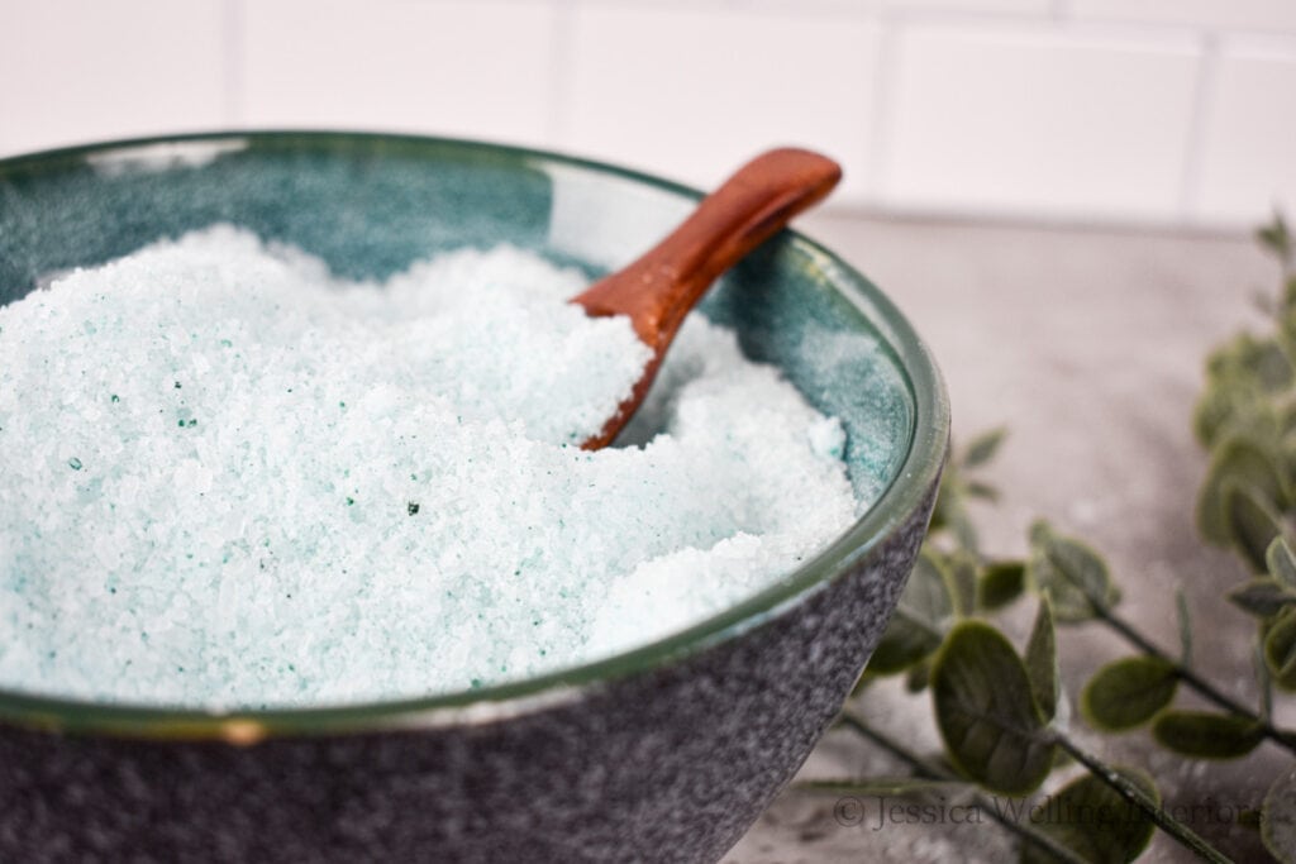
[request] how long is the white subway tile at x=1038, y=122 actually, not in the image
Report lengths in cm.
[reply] 14.3 cm.
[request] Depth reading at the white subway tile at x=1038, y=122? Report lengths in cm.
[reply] 96.9 cm.
